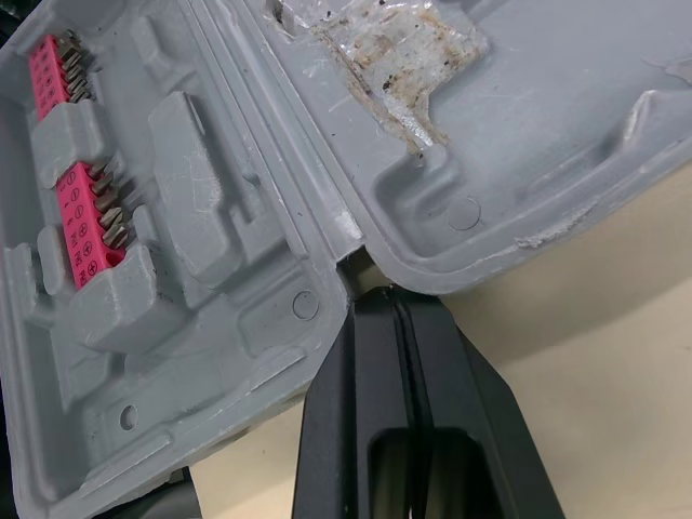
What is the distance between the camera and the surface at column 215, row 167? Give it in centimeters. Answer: 12 cm
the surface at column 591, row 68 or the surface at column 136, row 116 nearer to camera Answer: the surface at column 591, row 68
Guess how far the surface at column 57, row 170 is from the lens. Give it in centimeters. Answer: 15 cm
